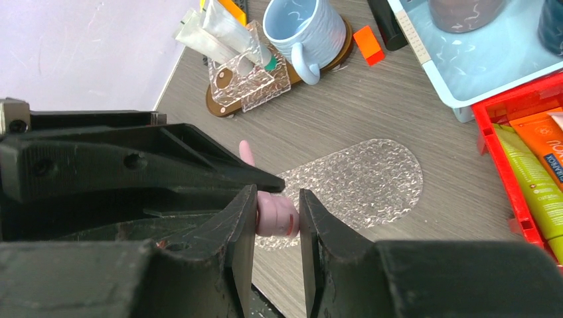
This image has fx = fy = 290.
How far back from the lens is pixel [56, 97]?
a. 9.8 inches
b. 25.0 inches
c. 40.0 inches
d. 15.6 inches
b
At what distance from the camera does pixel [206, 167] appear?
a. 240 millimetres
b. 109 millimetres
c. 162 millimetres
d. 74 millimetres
c
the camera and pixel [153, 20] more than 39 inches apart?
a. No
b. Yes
a
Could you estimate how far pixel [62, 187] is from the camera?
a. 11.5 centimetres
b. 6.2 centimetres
a
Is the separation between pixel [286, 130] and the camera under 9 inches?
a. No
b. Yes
a
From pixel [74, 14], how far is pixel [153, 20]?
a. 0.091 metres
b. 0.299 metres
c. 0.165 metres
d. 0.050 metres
c
